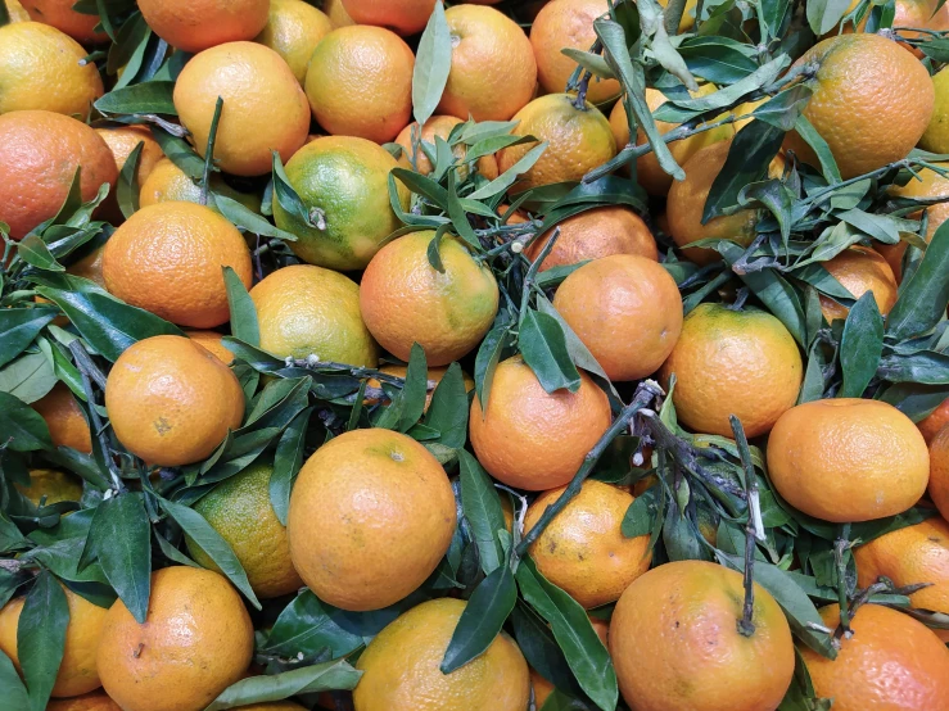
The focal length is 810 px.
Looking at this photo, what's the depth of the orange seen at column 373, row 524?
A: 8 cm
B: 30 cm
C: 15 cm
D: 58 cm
B: 30 cm
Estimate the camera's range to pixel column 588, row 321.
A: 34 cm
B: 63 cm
A: 34 cm
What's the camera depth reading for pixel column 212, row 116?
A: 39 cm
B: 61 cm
A: 39 cm
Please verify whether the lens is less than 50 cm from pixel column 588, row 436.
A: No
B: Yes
B: Yes
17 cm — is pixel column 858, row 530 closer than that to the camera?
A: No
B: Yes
A: No
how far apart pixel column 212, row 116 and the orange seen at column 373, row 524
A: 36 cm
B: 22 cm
B: 22 cm
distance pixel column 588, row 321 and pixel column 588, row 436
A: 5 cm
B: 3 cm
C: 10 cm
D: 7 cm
A: 5 cm
